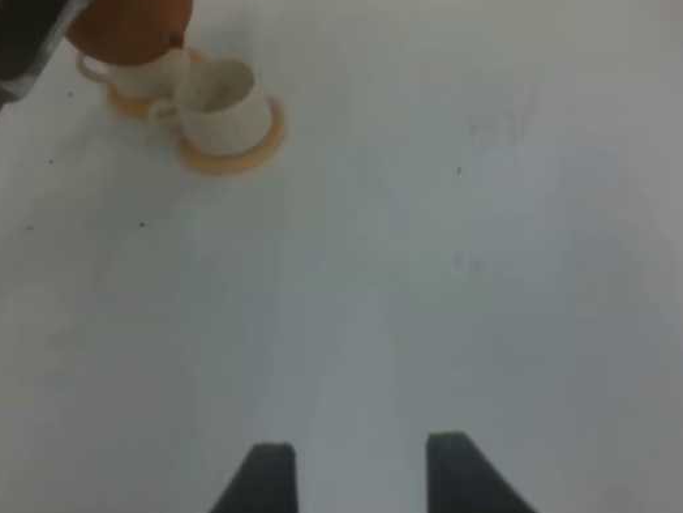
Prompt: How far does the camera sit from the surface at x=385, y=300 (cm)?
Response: 38.2 centimeters

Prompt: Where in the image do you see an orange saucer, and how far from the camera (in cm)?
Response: x=253, y=155, 46.1 centimeters

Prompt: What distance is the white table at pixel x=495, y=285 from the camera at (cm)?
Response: 37.8 centimeters

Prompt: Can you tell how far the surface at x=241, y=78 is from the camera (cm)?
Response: 45.7 centimeters

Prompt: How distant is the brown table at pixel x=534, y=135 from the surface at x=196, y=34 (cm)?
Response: No brown table in this image

